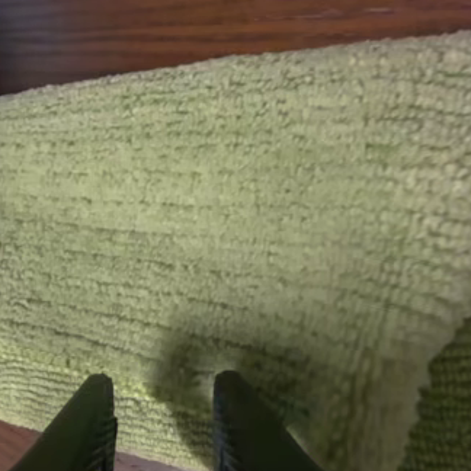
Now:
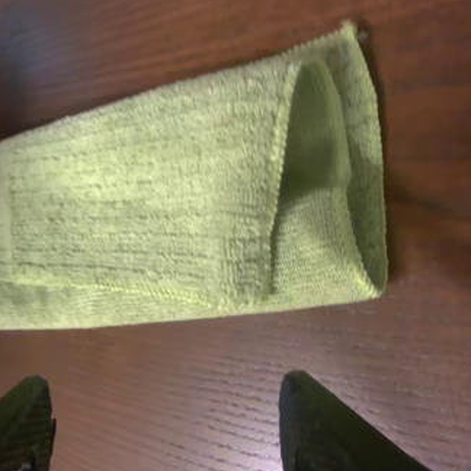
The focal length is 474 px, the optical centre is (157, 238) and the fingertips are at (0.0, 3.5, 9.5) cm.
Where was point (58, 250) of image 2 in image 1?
[5, 297]
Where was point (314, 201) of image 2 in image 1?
out of view
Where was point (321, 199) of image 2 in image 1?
out of view
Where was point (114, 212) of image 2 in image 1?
[111, 249]
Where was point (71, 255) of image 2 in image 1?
[26, 307]
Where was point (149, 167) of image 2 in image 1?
[191, 182]
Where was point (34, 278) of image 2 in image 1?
out of view
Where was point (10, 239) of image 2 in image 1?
out of view
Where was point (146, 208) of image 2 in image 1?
[174, 251]
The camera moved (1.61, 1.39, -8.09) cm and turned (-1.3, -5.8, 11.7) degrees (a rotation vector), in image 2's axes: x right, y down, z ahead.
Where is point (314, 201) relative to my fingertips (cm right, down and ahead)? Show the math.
Same point in image 1: out of view, so can't triangulate
Depth by eye ~ 15.3 cm
Right of the camera = (x - centre x) * depth / focal length = (314 - 157) * 15.3 / 474 = 5.1 cm
Down from the camera = (y - centre y) * depth / focal length = (201 - 238) * 15.3 / 474 = -1.2 cm
Offset = (right, down, depth) - fingertips = (5.1, -1.2, 15.3) - (0.0, 3.5, 9.5) = (5.1, -4.7, 5.8) cm
Between the fingers? no
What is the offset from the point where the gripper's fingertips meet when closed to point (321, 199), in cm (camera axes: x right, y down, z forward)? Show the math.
Same point in image 1: out of view, so can't triangulate
Depth by eye ~ 15.2 cm
Right of the camera = (x - centre x) * depth / focal length = (321 - 157) * 15.2 / 474 = 5.3 cm
Down from the camera = (y - centre y) * depth / focal length = (199 - 238) * 15.2 / 474 = -1.3 cm
Offset = (right, down, depth) - fingertips = (5.3, -1.3, 15.2) - (0.0, 3.5, 9.5) = (5.3, -4.8, 5.7) cm
Between the fingers? no
